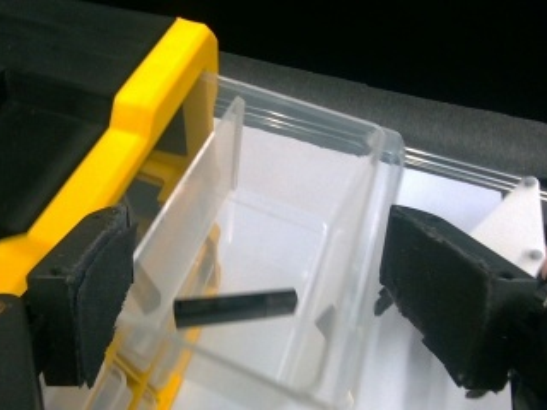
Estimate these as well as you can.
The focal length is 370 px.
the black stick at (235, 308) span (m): 0.06
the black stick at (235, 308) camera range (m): 0.19
